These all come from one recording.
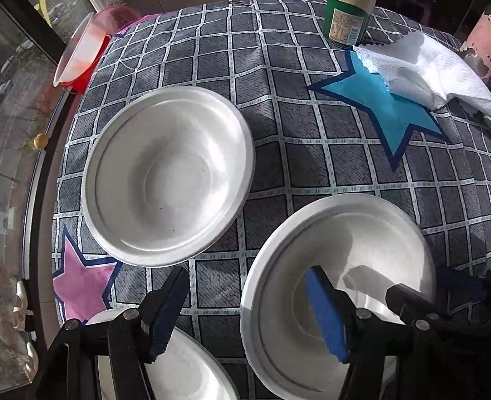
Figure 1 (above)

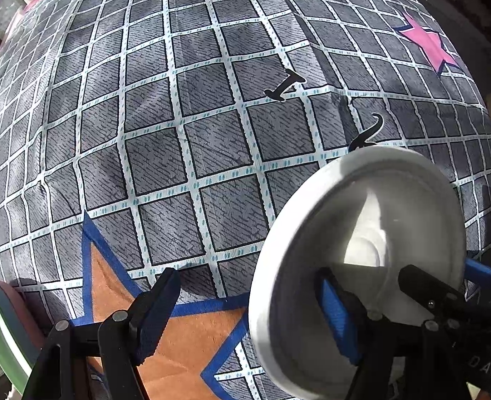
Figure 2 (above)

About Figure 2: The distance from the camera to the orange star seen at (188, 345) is 11.6 centimeters.
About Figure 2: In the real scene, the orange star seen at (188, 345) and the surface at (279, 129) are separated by 14.9 centimeters, point to point.
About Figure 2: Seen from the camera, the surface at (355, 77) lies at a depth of 13.6 centimeters.
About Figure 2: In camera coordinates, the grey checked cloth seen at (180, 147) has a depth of 12.8 centimeters.
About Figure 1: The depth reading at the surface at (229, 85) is 19.4 centimeters.
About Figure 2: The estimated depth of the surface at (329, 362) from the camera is 9.7 centimeters.
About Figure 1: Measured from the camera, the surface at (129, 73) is 21.3 centimeters away.
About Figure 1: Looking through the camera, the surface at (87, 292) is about 15.5 centimeters away.
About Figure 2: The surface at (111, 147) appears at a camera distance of 12.2 centimeters.
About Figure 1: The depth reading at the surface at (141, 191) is 16.8 centimeters.
